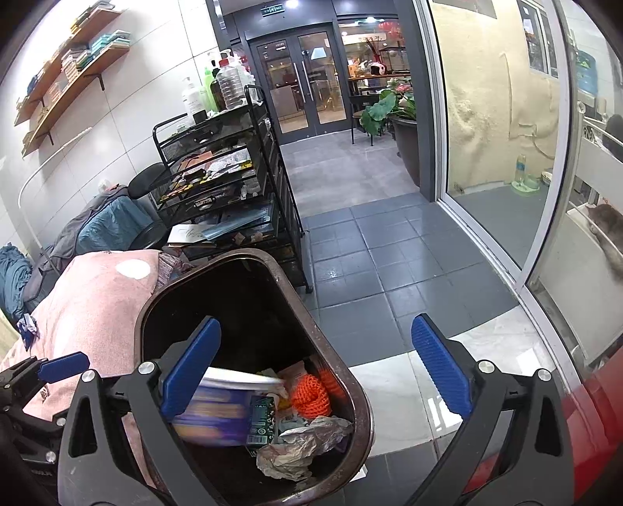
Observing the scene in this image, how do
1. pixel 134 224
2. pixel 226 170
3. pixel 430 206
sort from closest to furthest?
pixel 226 170, pixel 134 224, pixel 430 206

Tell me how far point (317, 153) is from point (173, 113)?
2344 millimetres

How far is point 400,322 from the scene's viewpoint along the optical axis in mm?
891

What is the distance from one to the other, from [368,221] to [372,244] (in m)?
0.227

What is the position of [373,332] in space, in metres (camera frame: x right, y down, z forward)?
(0.226, 0.318, 0.886)

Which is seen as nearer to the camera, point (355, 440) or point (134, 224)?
point (355, 440)

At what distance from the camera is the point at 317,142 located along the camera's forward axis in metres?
3.527

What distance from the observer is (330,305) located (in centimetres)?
104.2

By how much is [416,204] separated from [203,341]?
1607mm

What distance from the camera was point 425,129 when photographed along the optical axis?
1163mm

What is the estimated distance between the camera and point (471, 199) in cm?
124.5

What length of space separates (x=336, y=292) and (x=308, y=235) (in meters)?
0.517

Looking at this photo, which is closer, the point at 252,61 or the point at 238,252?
the point at 238,252

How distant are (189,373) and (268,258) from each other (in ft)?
0.715

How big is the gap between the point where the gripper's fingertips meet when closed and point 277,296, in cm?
17.4

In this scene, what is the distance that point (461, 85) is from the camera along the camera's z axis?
90.3 centimetres

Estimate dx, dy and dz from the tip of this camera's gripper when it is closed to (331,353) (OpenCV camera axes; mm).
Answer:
(11, 47, 55)

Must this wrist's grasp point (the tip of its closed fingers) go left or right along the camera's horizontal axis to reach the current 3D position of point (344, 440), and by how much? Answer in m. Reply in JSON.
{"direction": "right", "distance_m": 0.043}

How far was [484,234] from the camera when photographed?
3.330 ft

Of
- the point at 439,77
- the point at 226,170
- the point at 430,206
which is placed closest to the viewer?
the point at 226,170

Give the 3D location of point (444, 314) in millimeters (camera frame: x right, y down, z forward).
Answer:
(518, 257, 850)

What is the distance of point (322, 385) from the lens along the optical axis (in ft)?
1.207

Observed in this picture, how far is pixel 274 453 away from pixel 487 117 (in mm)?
1758

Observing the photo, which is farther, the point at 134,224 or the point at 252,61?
the point at 252,61

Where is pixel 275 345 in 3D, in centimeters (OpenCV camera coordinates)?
(-7.8, 17.8, 42.7)

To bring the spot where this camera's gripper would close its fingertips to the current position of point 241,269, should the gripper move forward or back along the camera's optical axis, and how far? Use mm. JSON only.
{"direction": "forward", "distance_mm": 191}

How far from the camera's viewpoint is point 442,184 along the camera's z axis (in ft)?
4.319
